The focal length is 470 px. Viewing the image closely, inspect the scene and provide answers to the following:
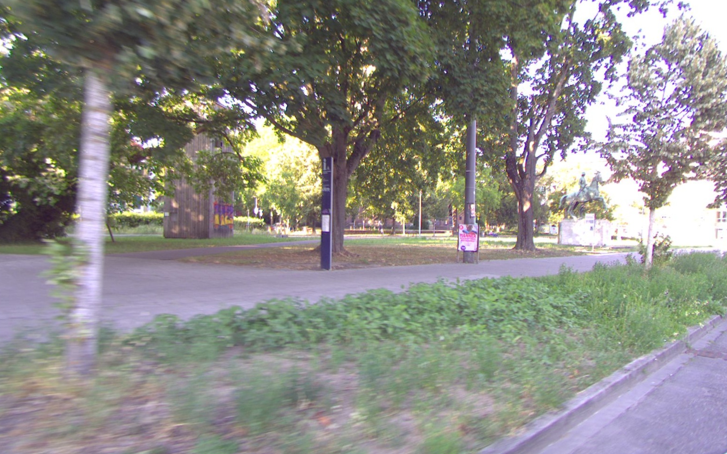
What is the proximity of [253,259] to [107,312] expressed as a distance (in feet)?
24.1

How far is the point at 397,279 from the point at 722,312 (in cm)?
596

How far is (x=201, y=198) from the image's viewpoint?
2784 cm

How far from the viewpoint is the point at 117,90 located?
3.65 m

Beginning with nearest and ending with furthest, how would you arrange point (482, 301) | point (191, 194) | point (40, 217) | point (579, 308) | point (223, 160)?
point (482, 301) → point (579, 308) → point (40, 217) → point (223, 160) → point (191, 194)

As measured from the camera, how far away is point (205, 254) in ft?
50.3

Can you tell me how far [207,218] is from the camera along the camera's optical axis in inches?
1095

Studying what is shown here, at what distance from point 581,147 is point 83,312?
21.7 meters

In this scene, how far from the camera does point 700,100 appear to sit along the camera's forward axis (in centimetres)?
1186

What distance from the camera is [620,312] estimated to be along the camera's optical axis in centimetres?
708

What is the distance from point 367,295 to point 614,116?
37.6 ft

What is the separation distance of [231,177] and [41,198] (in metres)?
9.93

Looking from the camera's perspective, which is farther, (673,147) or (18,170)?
(18,170)

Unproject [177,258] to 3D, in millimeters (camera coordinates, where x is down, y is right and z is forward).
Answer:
(875, -5396, 13436)

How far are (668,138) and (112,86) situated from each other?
561 inches

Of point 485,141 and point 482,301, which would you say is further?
point 485,141

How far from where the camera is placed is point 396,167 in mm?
23350

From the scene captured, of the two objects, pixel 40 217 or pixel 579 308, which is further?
pixel 40 217

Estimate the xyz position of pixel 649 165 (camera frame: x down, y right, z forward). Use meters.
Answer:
(-1.64, 7.92, 13.02)

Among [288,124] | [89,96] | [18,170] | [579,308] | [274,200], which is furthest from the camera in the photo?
[274,200]

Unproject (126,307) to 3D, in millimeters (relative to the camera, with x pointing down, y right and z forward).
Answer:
(1103, -3382, 6586)

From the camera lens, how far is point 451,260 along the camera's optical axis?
623 inches

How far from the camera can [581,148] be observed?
22.2m
